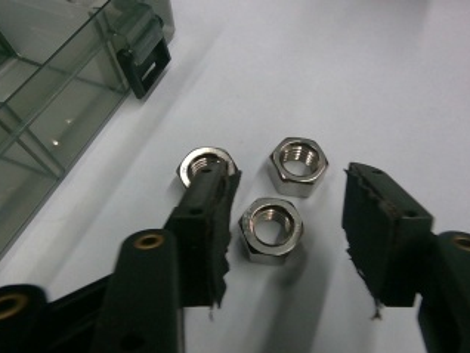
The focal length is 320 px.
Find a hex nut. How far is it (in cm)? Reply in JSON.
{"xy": [296, 149], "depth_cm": 13.0}
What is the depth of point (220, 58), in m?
0.164
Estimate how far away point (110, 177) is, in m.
0.128
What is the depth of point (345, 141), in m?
0.144
